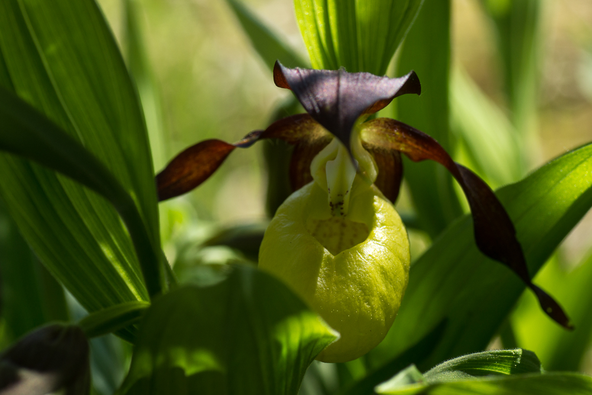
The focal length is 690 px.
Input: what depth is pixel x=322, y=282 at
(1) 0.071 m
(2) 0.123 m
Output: 2
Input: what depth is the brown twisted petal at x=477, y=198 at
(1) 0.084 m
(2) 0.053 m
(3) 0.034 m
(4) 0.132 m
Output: 4
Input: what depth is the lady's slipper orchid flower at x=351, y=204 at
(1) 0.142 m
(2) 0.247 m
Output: 1
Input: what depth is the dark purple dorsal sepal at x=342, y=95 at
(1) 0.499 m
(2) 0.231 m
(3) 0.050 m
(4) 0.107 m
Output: 4
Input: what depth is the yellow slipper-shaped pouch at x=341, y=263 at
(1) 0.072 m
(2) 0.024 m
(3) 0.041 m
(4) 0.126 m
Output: 4
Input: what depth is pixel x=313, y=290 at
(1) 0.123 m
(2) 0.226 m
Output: 1
